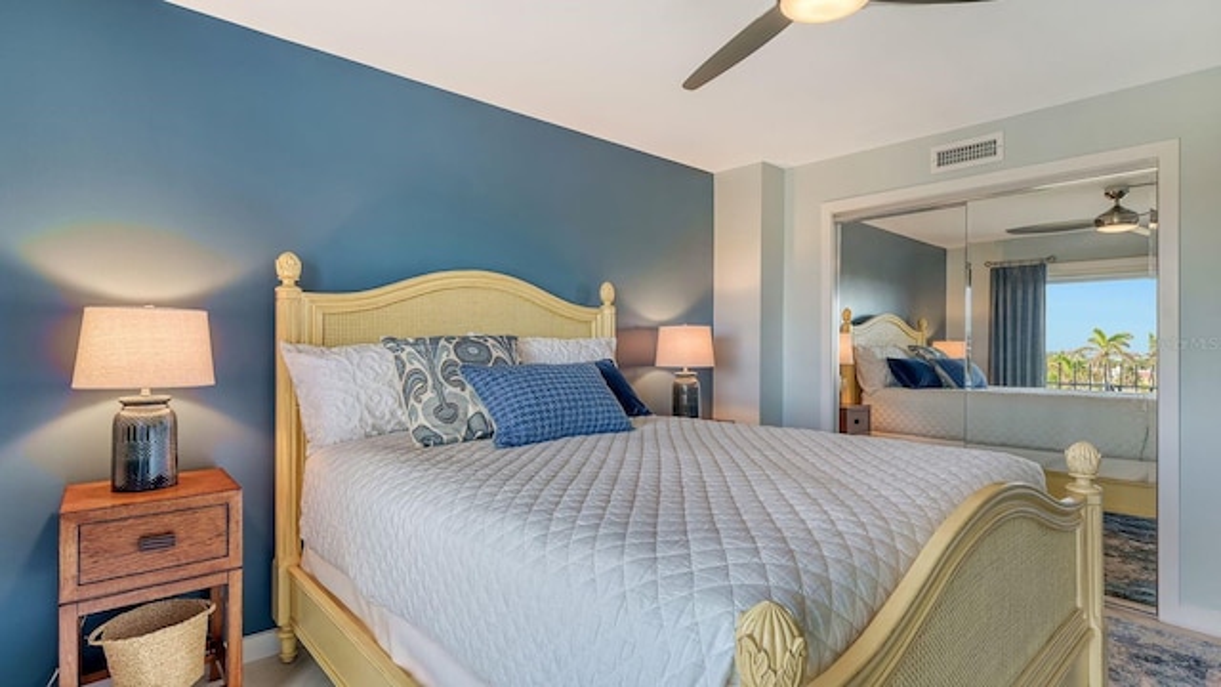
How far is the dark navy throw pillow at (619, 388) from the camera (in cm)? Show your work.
Endpoints: (599, 360), (641, 416)
Actual span: about 32.7 cm
Span in the image = sqrt((641 - 599)^2 + (416 - 360)^2) = 70 px
Focal length: about 610 px
Distance from the camera = focal length * actual span / span in the image = 610 * 32.7 / 70 = 285.0 cm
